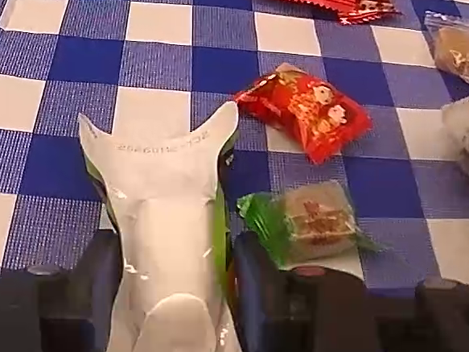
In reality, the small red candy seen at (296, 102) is 24 mm wide.
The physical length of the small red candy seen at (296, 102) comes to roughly 39 mm.
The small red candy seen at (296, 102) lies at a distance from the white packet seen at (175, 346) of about 105 mm.
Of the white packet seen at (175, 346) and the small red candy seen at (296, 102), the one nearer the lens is the white packet.
